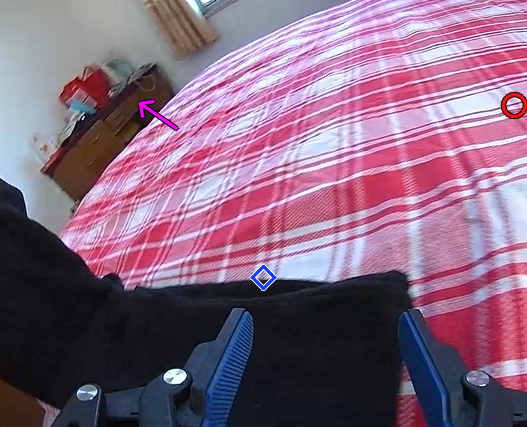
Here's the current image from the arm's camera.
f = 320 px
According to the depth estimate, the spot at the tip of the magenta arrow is 92 inches from the camera.
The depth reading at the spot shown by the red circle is 8 inches.
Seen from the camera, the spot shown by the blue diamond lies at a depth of 10 inches.
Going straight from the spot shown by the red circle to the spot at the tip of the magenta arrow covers 102 inches.
